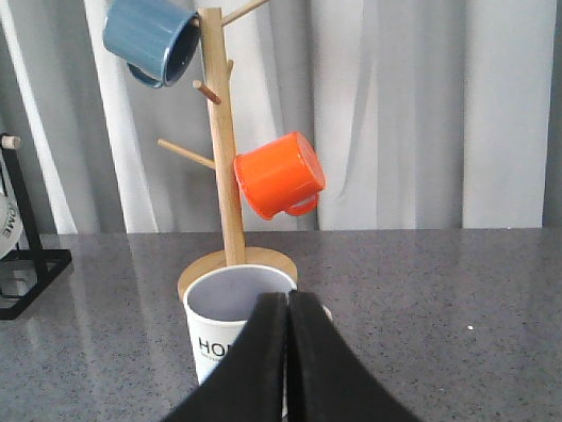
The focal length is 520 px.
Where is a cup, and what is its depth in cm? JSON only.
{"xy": [150, 32], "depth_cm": 47.3}
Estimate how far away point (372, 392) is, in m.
0.075
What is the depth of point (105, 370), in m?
0.465
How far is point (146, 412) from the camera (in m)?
0.414
